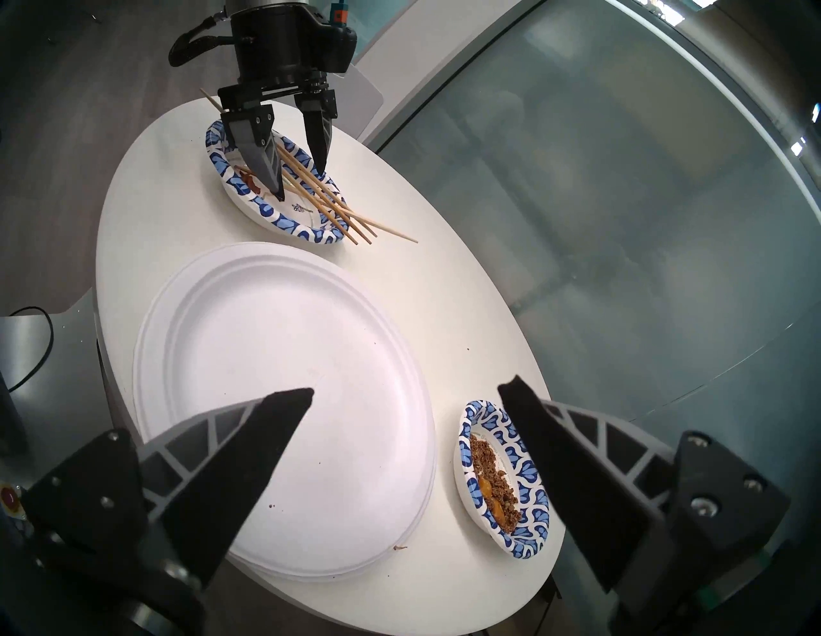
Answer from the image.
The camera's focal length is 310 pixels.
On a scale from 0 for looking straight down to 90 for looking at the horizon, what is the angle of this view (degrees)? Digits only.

61

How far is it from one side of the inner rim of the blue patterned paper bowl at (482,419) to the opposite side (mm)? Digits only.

161

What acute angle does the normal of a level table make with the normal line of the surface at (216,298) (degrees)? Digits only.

32

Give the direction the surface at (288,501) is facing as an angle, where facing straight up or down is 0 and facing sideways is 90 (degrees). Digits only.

5

